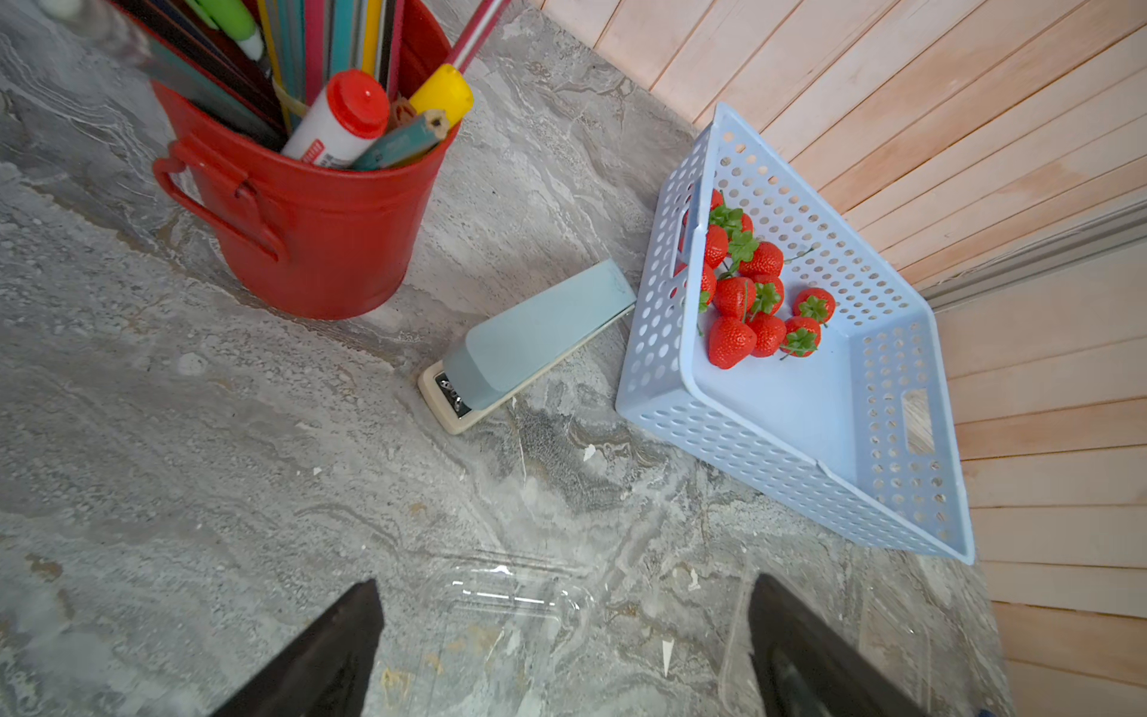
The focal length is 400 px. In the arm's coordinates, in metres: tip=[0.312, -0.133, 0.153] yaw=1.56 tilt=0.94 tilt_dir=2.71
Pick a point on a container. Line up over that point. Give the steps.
Container: at (830, 429)
Where the gripper would land: (431, 558)
Offset right in the picture ≈ 0.392 m
Offset up in the picture ≈ 0.103 m
Picture right, in the arm's axes = (cos(yaw), sin(yaw)) = (cos(1.56), sin(1.56)) = (0.011, 1.000)
Picture up, in the arm's axes = (-sin(yaw), cos(yaw)) = (-1.000, 0.011)
Move = offset right × picture right + offset up × picture up = 0.392 × (0.011, 1.000) + 0.103 × (-1.000, 0.011) = (-0.099, 0.393) m
Goal = tip + move = (0.312, -0.133) + (-0.099, 0.393) = (0.213, 0.260) m
Length of the move = √((-0.099)² + 0.393²) = 0.405 m
Lined up to begin with (within 0.02 m)? 0.405 ≥ 0.02, so no
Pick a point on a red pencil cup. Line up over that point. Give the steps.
Red pencil cup: at (316, 230)
Where the gripper would land: (431, 558)
Offset right in the picture ≈ -0.071 m
Offset up in the picture ≈ 0.108 m
Picture right, in the arm's axes = (cos(yaw), sin(yaw)) = (cos(1.56), sin(1.56)) = (0.011, 1.000)
Picture up, in the arm's axes = (-sin(yaw), cos(yaw)) = (-1.000, 0.011)
Move = offset right × picture right + offset up × picture up = -0.071 × (0.011, 1.000) + 0.108 × (-1.000, 0.011) = (-0.109, -0.070) m
Goal = tip + move = (0.312, -0.133) + (-0.109, -0.070) = (0.203, -0.203) m
Length of the move = √((-0.109)² + (-0.070)²) = 0.130 m
Lined up to begin with (within 0.02 m)? 0.130 ≥ 0.02, so no
